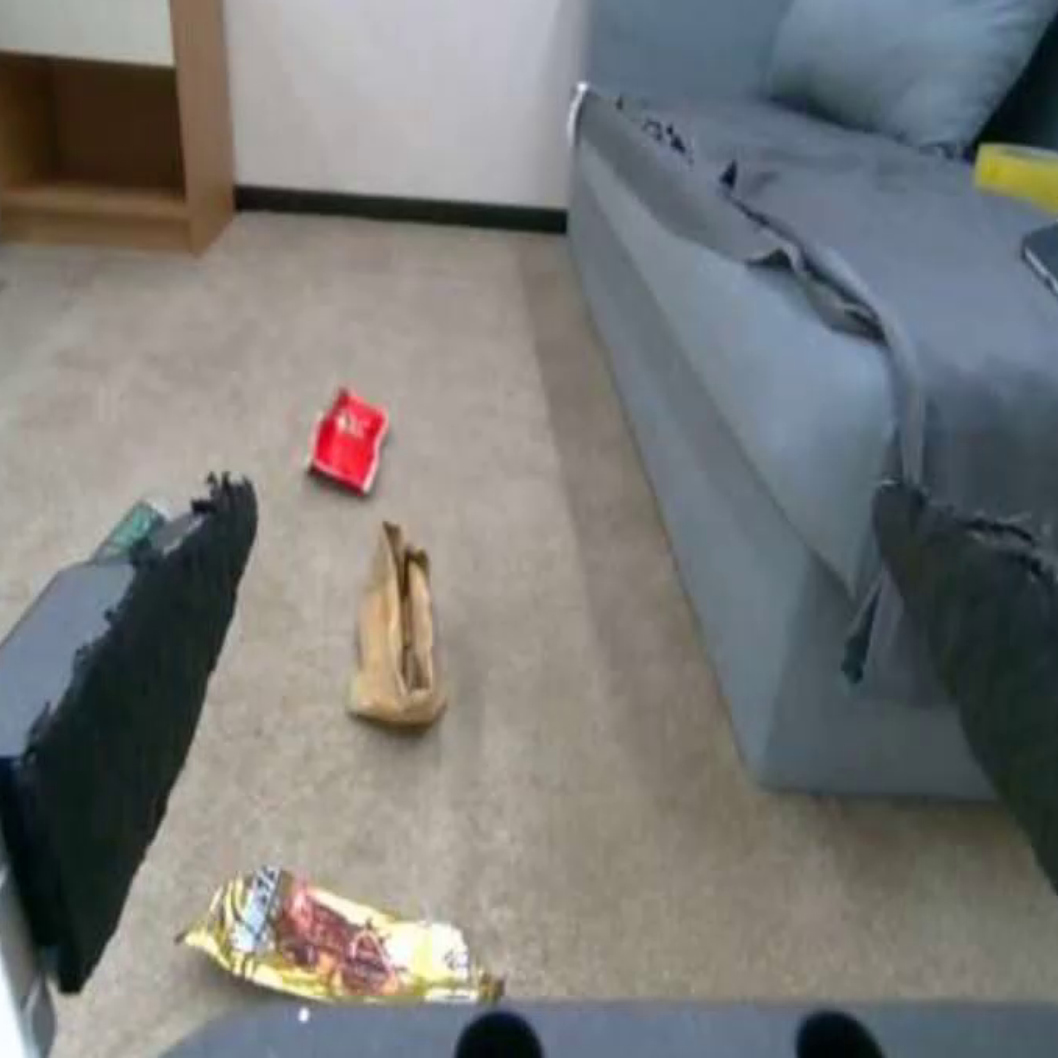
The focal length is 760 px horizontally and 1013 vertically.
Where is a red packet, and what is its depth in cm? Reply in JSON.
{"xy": [353, 428], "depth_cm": 96.1}
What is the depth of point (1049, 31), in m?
1.127
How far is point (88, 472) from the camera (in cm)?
91.3
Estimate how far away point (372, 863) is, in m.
0.552
